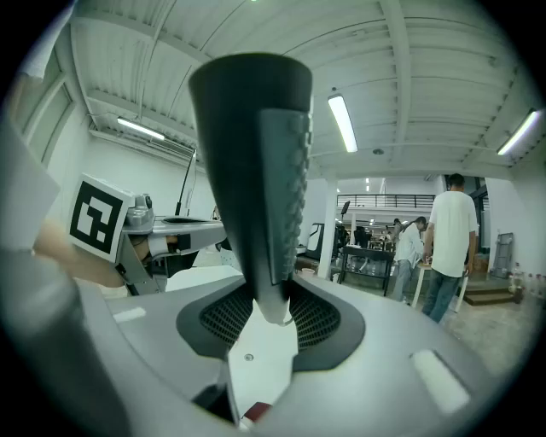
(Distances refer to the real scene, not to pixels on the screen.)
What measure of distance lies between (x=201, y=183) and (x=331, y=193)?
13.756 ft

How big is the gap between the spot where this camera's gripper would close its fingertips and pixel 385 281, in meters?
3.464

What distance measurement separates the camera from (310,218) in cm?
399.1

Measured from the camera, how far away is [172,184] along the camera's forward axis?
3498 mm

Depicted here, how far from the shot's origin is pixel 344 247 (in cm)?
246.0

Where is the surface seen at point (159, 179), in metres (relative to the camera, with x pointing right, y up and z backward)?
(-3.574, 1.121, -3.203)

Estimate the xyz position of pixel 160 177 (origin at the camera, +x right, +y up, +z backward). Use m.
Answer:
(-3.560, 1.179, -3.219)

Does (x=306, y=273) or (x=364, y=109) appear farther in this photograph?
(x=306, y=273)

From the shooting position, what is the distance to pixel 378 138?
5.931ft

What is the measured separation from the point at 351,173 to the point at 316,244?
7.000 feet

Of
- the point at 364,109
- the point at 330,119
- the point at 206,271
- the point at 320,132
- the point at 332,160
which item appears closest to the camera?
the point at 206,271

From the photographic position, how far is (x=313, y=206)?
4.116 metres

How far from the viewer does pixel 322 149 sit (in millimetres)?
2599

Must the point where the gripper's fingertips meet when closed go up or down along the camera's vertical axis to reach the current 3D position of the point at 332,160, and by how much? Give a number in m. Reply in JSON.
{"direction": "up", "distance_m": 1.426}

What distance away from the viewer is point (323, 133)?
2115 mm

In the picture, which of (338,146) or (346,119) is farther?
(338,146)

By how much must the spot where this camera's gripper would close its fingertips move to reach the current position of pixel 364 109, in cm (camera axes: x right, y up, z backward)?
(135.5, 162.4, -124.9)

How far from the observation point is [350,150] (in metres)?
1.975

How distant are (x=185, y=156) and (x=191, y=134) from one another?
1.314 metres

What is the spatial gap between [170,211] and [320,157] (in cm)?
468.1

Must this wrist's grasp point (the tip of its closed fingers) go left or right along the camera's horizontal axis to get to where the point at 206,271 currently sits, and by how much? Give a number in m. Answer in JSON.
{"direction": "left", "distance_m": 0.633}

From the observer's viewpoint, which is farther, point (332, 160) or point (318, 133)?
point (332, 160)

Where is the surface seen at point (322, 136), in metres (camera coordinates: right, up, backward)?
(0.950, 1.538, -2.191)

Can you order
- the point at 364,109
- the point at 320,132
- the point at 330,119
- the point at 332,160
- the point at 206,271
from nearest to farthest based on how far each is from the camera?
the point at 206,271 < the point at 364,109 < the point at 330,119 < the point at 320,132 < the point at 332,160

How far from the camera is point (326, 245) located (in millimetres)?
2990

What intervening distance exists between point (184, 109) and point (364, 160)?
396.6cm

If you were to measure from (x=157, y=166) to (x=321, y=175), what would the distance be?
4.996 m
